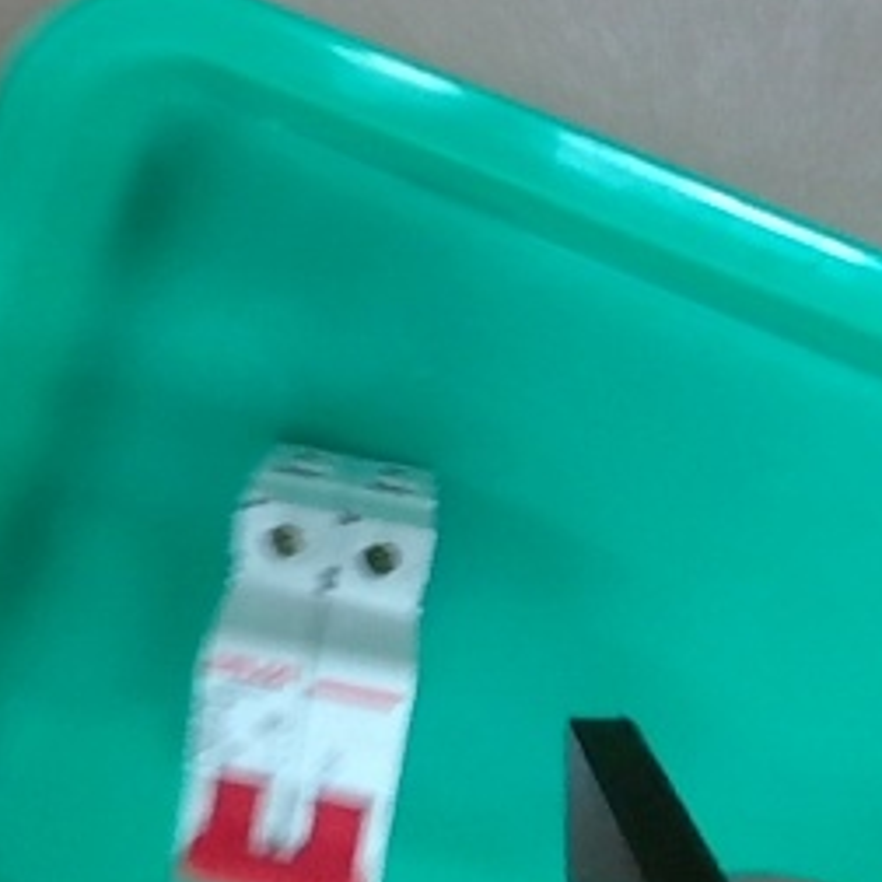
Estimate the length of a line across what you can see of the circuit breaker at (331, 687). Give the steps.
True span ≈ 3.7 cm
Edges: (196, 662), (413, 702)
Span in the image = √((413 − 196)² + (702 − 662)²) = 221 px
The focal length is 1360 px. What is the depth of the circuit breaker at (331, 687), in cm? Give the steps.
Depth = focal length × true span ÷ span in the image = 1360 × 3.7 ÷ 221 = 22.8 cm
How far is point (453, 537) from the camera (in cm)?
28.7
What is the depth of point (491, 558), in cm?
28.7
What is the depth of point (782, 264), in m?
0.251
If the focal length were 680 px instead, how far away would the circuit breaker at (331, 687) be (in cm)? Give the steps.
Depth = focal length × true span ÷ span in the image = 680 × 3.7 ÷ 221 = 11.4 cm
